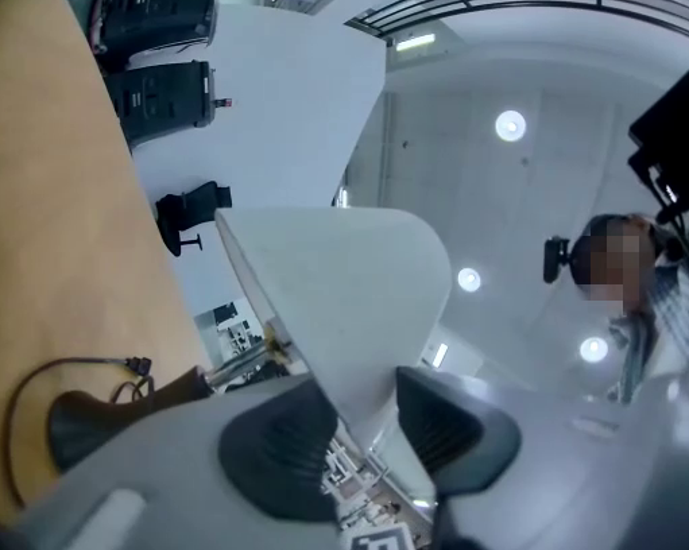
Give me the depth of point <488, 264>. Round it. 162 inches
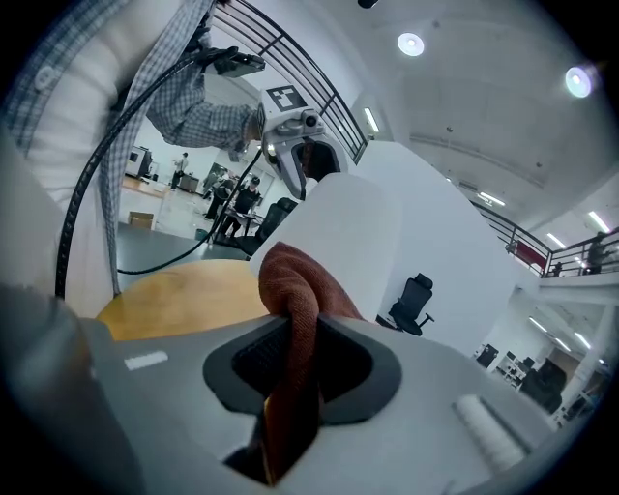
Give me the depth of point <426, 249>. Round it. 80 inches
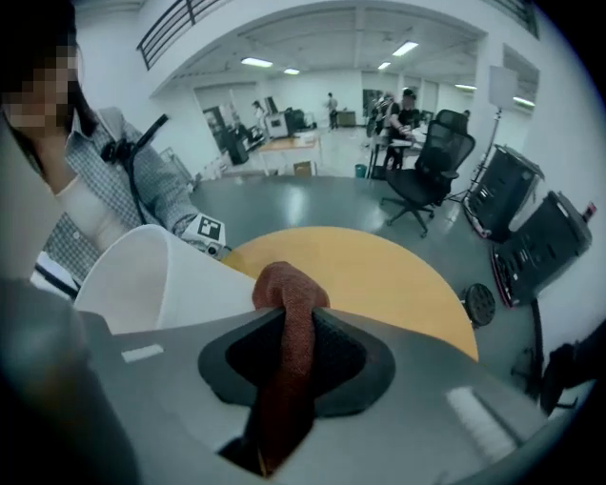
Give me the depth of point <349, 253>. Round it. 17 inches
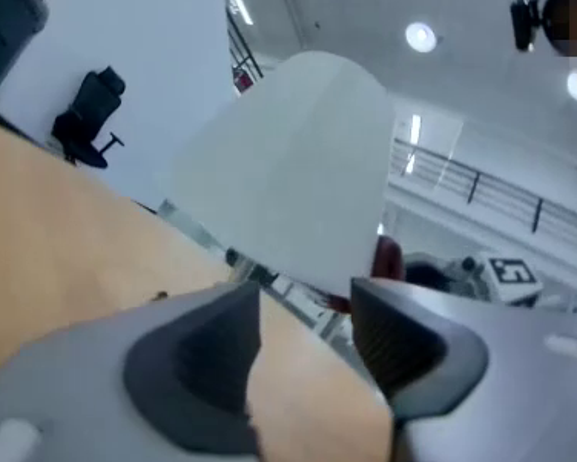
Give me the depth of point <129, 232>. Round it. 19 inches
